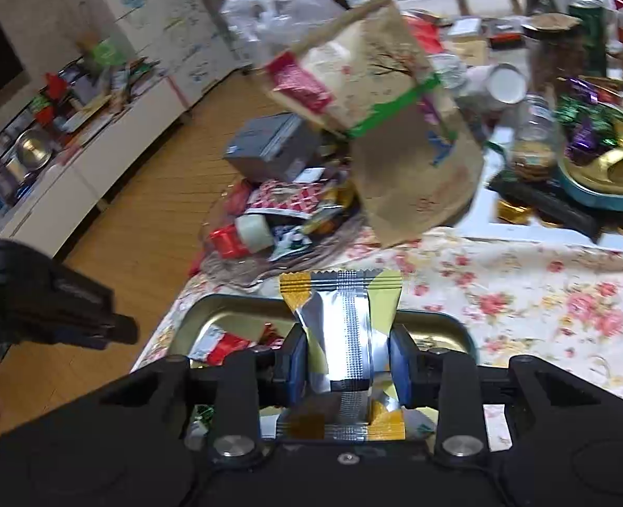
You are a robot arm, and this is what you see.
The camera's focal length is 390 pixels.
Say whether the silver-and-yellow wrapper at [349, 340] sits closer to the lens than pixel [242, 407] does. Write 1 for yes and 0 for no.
0
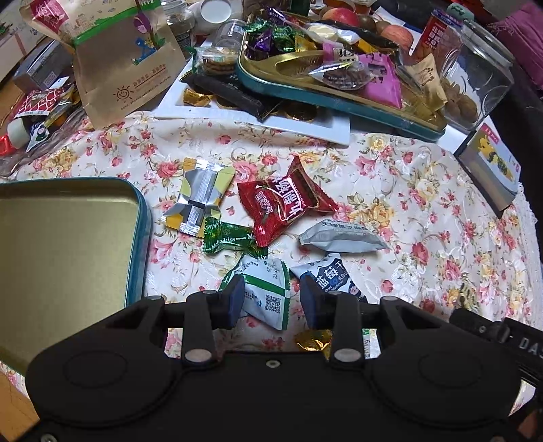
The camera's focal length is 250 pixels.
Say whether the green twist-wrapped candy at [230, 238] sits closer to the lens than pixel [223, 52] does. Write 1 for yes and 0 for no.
1
